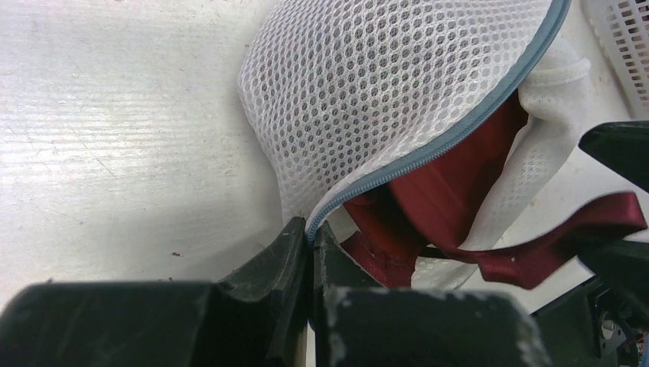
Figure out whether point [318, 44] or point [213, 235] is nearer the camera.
point [318, 44]
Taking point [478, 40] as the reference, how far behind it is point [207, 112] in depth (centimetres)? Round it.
5 cm
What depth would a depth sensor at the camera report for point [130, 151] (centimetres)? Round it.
14 cm
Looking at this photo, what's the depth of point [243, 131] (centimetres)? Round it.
17 cm
